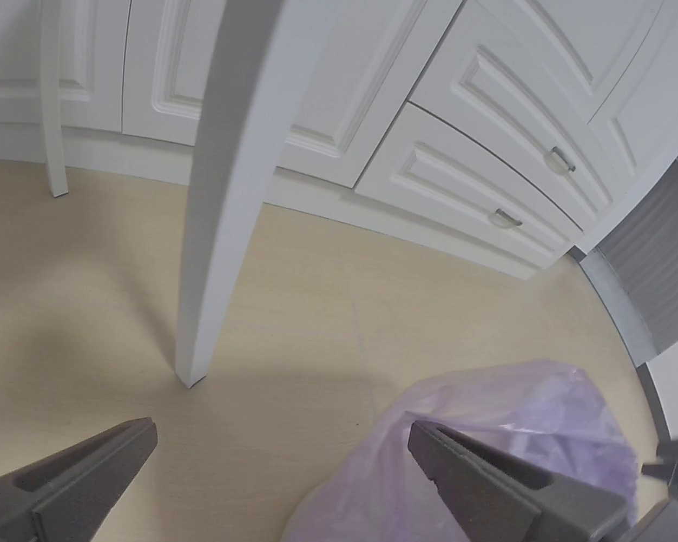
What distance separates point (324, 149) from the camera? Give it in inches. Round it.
17 inches.

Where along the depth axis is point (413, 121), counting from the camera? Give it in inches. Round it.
17 inches.

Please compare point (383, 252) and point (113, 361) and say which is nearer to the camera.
Point (113, 361).

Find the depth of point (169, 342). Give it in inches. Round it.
11 inches.

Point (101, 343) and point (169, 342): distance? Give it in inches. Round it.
3 inches.

